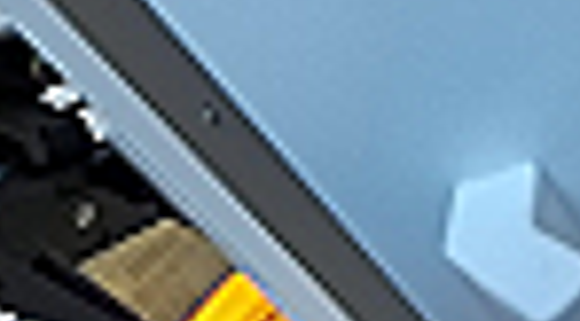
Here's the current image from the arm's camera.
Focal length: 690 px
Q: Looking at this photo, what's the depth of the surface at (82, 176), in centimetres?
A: 31.0 centimetres
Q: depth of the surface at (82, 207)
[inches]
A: 12.2 inches
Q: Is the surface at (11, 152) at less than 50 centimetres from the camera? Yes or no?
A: yes
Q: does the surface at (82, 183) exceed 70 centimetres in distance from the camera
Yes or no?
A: no
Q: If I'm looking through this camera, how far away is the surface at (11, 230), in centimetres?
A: 29.2 centimetres
